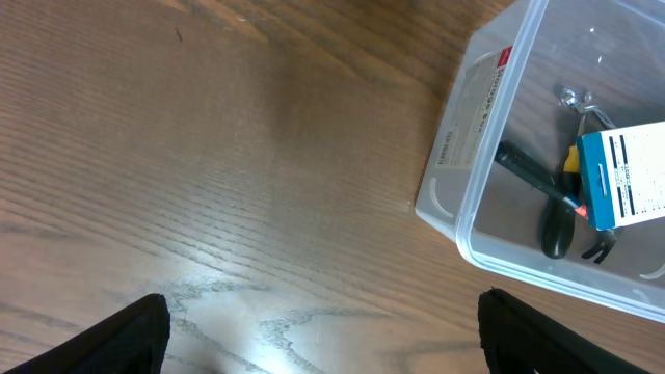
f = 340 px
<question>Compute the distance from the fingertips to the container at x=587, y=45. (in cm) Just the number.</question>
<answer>34.4</answer>
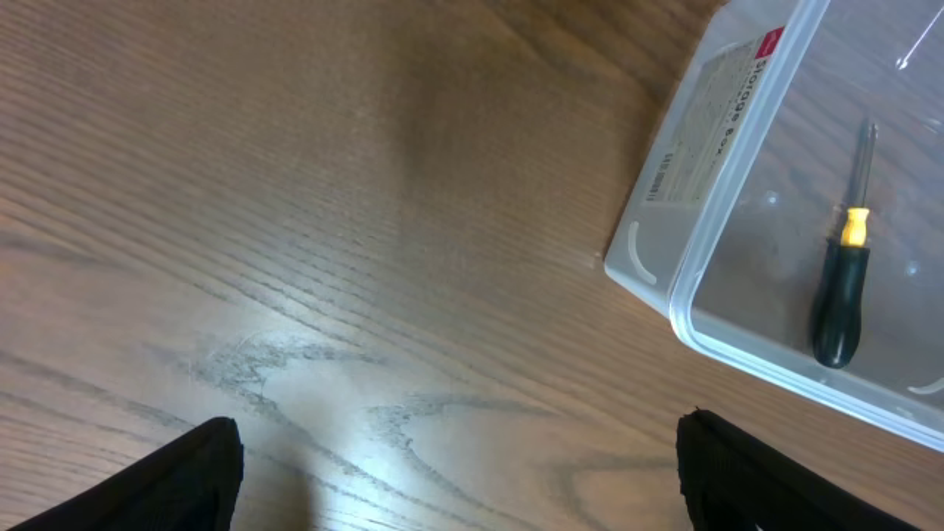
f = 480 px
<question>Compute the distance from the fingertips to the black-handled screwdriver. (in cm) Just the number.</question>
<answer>29.9</answer>
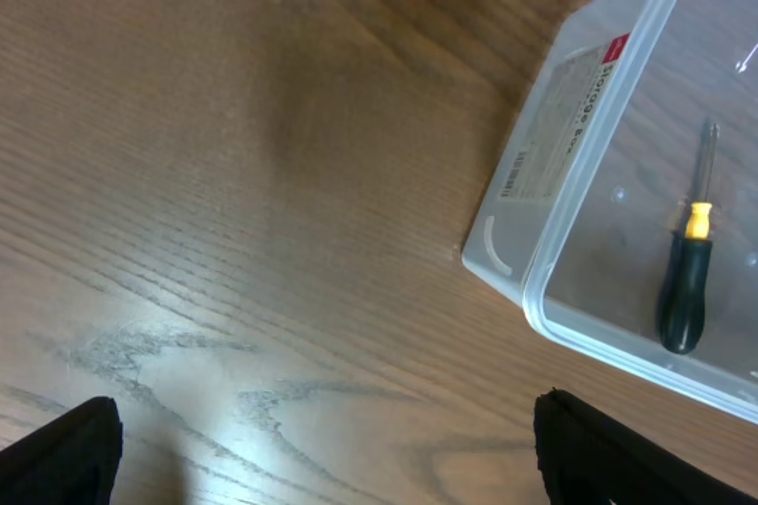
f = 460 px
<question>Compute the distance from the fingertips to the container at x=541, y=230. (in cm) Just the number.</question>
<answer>13.1</answer>
